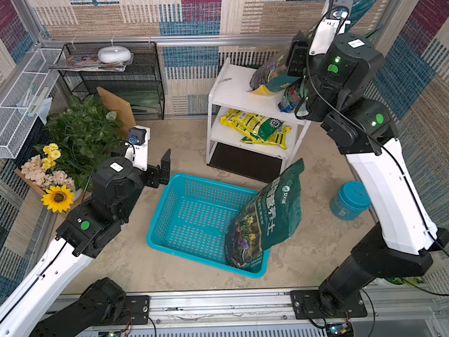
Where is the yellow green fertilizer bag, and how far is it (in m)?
(248, 123), 0.886 m
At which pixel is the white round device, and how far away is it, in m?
(113, 54), 0.878 m
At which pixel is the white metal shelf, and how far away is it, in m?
(247, 132), 0.891 m
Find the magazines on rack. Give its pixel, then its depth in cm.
(86, 62), 91.5 cm
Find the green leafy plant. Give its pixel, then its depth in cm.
(83, 132), 83.8 cm
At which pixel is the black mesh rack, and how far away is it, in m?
(141, 84), 1.129 m
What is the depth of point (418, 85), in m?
0.796
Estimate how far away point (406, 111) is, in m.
0.845
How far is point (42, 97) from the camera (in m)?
0.811
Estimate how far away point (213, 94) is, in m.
0.780
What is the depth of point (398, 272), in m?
0.422
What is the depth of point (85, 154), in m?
0.802
